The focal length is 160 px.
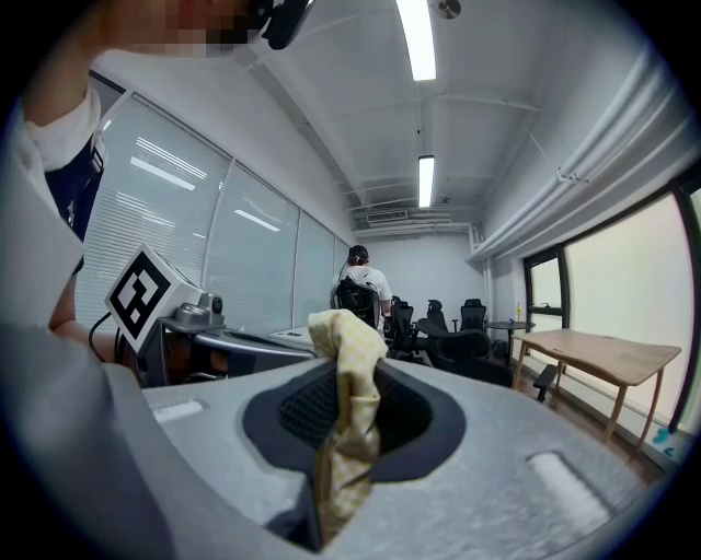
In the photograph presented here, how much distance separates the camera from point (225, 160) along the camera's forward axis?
1.199 meters

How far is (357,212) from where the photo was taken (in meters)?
4.337

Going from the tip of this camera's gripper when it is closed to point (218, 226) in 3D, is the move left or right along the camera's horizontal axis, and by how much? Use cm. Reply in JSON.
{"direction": "left", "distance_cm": 119.6}

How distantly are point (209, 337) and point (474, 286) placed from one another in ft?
15.122

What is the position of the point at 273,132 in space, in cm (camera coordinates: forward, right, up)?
(169.4, -104.7, 190.7)

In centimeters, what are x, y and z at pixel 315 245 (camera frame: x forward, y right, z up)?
(276.6, -60.6, 50.4)

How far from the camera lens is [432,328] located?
71.1cm

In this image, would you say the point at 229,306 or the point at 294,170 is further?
the point at 294,170

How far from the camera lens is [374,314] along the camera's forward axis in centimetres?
112.9

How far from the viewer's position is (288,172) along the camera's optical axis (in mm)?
2060

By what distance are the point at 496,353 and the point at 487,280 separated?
1601 mm

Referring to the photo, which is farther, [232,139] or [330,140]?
[330,140]

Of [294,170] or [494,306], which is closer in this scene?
[294,170]

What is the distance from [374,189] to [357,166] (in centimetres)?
77.3

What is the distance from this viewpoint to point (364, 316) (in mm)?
1143

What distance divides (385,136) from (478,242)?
314.3cm

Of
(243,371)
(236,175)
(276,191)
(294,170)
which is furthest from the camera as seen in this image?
(294,170)

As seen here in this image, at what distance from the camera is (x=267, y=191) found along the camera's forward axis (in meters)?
1.768

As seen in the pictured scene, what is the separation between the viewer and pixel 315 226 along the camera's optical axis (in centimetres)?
276.3

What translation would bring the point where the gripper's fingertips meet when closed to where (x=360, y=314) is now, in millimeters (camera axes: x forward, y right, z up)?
(1038, 72, -224)

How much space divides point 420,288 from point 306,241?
9.727 feet

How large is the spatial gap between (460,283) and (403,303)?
153.7 cm

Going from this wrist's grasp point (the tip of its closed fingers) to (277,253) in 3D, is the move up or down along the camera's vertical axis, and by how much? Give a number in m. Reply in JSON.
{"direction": "up", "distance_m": 0.326}

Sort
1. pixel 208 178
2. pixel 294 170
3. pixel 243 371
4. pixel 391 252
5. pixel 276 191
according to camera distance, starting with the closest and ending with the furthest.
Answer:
pixel 243 371 < pixel 208 178 < pixel 276 191 < pixel 294 170 < pixel 391 252

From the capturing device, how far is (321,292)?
2880mm

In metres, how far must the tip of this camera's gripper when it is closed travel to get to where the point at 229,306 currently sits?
1.695

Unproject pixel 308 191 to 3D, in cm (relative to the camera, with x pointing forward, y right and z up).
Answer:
(252.6, -71.3, 137.3)
